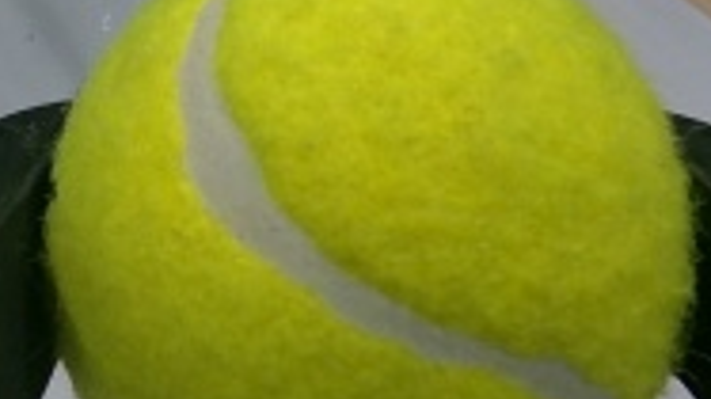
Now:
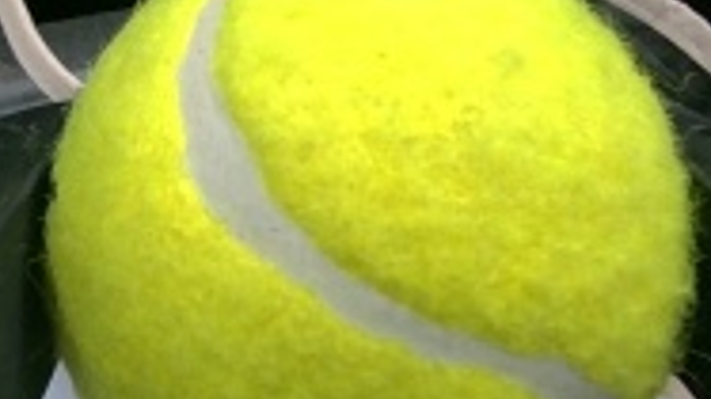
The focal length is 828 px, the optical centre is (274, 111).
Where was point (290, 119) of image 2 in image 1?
moved
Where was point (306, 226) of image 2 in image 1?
moved
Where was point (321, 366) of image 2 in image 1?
moved
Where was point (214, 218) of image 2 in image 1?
moved
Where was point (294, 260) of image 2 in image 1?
moved
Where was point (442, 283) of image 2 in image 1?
moved
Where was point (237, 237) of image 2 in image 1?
moved
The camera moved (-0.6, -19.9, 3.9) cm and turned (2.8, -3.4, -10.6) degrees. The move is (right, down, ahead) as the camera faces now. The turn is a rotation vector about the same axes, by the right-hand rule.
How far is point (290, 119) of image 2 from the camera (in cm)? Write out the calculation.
Same point in image 1: it moved, so can't triangulate
Depth by eye ~ 6.5 cm
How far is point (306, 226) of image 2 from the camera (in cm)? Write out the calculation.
Same point in image 1: it moved, so can't triangulate
Depth by eye ~ 6.4 cm
